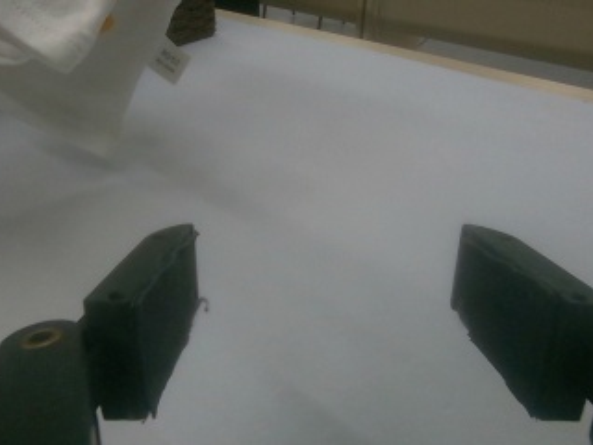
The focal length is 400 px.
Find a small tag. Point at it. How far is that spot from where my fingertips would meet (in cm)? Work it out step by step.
Where the fingertips would meet: at (322, 253), depth ~ 11.2 cm
Small tag: at (169, 60), depth ~ 25.5 cm
Ahead = object depth - fingertip depth = 25.5 - 11.2 = 14.3 cm
Right of the fingertips ~ -8.5 cm
Down from the fingertips ~ -11.3 cm
Straight-line distance = sqrt(ahead**2 + right**2 + down**2) = sqrt(14.3**2 + (-8.5)**2 + (-11.3)**2) = 20.1 cm
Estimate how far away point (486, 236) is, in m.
0.087
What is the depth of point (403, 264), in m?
0.198
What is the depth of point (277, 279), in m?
0.192
